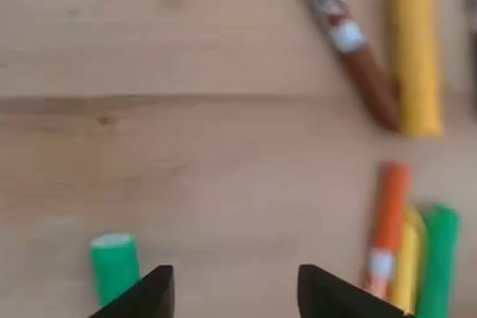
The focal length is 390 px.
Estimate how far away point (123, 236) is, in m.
0.167
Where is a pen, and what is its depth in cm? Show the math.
Pixel: (374, 85)
Endpoints: (345, 66), (370, 52)
Span in pixels = sqrt((370 - 345)^2 + (66 - 52)^2) = 29 px
Physical span: about 1.3 cm
Depth = focal length * physical span / span in pixels = 390 * 1.3 / 29 = 17.5 cm
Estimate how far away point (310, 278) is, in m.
0.097
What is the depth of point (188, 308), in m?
0.184
